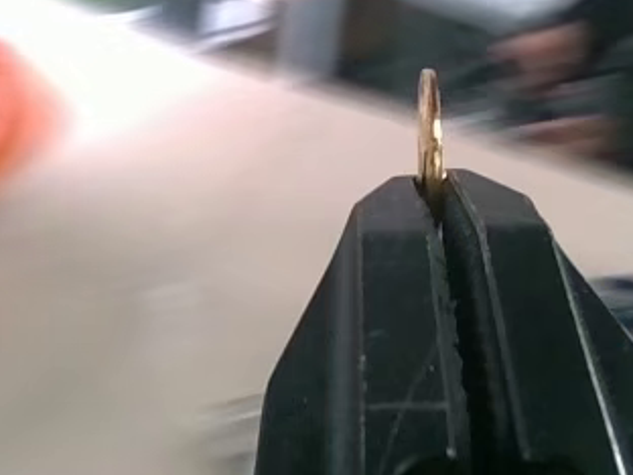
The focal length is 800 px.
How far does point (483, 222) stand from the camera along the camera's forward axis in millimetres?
79

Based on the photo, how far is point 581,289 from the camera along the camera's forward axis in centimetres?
7.2

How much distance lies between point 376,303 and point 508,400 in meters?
0.014

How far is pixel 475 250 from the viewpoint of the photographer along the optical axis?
76 mm

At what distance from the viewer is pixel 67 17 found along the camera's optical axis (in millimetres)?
822

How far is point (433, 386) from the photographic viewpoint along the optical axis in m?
0.063

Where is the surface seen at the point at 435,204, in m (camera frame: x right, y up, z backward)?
(0.014, 0.004, -0.091)

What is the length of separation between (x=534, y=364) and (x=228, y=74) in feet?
2.427

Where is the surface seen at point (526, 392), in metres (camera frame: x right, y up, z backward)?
(0.016, -0.012, -0.062)

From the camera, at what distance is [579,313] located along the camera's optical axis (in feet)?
0.226

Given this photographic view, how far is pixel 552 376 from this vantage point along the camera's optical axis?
0.063 meters

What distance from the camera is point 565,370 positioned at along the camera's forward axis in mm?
64

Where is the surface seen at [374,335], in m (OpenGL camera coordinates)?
(0.005, -0.008, -0.066)

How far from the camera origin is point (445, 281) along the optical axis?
0.077 m
